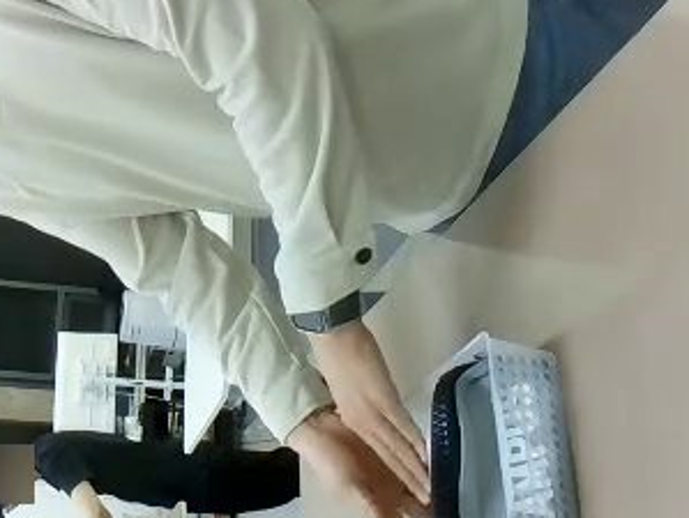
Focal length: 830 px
**How far back is the spot at pixel (61, 417) relative to the spot at pixel (256, 47), as seen by the camera? Round it. Say it as you would aloud.**
one hundred fifty-seven inches

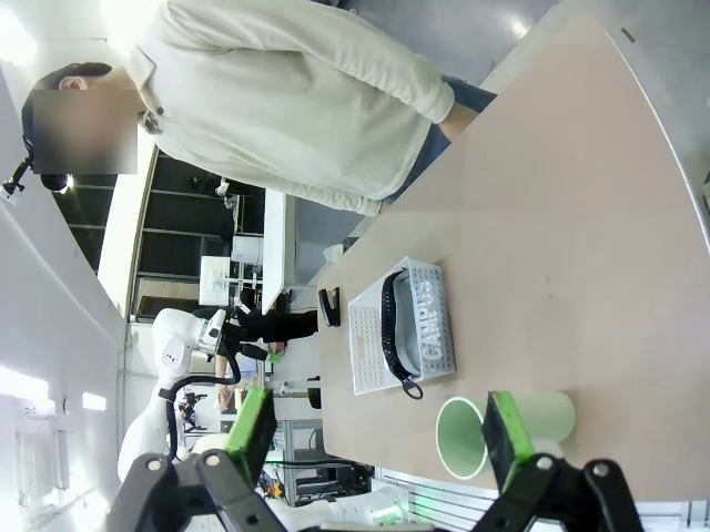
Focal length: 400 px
**How far back is the spot at pixel (565, 123) relative to the spot at pixel (646, 341), as seen by the camera? Round it. Say it as you would aloud.**
four inches

